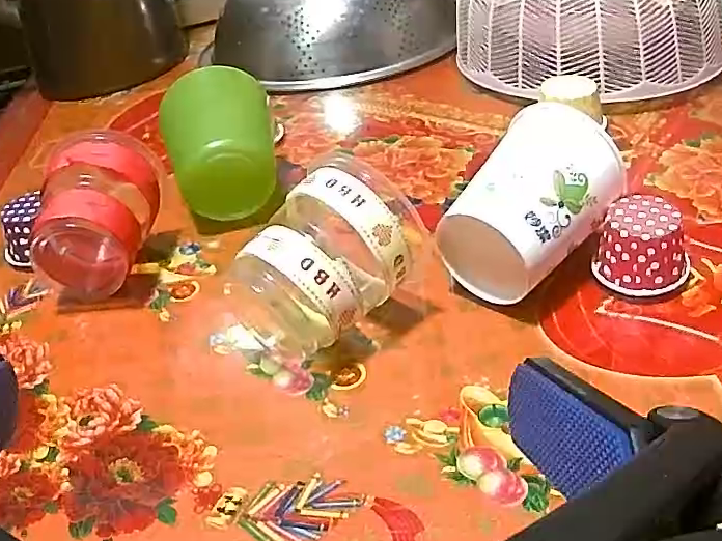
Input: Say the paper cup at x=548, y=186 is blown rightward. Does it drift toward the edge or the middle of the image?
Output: The edge
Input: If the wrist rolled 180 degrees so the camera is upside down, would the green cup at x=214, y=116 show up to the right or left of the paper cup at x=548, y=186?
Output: Right
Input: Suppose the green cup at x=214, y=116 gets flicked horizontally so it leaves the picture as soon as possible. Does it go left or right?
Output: Left
